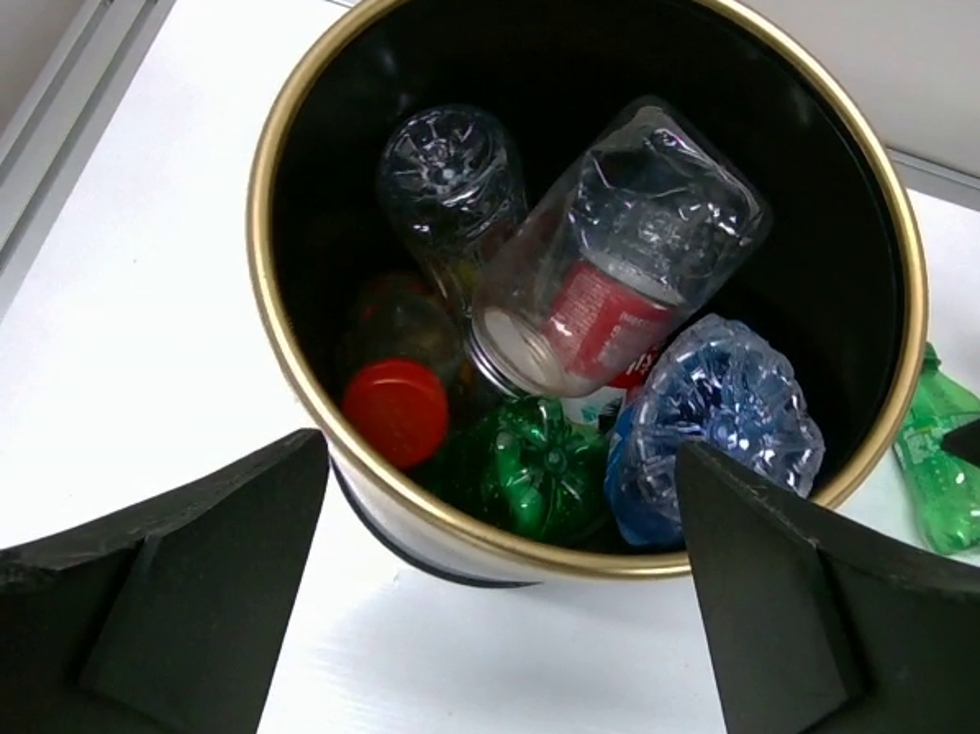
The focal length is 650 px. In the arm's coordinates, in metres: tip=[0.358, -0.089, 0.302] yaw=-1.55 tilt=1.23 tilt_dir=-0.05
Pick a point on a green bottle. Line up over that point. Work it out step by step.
Green bottle: at (967, 510)
Spot straight below the gripper: (423, 549)
Gap right in the image ≈ 0.367 m
Gap up in the image ≈ 0.030 m
Image right, in the arm's axes = (cos(yaw), sin(yaw)) = (cos(-1.55), sin(-1.55)) = (0.021, -1.000)
Image up, in the arm's axes = (-sin(yaw), cos(yaw)) = (1.000, 0.021)
Move = gap right × image right + gap up × image up = 0.367 × (0.021, -1.000) + 0.030 × (1.000, 0.021) = (0.038, -0.366) m
New position = tip + move = (0.358, -0.089) + (0.038, -0.366) = (0.396, -0.455) m
Length of the move = √(0.038² + (-0.366)²) = 0.368 m
Lined up to begin with (within 0.02 m)? 0.368 ≥ 0.02, so no
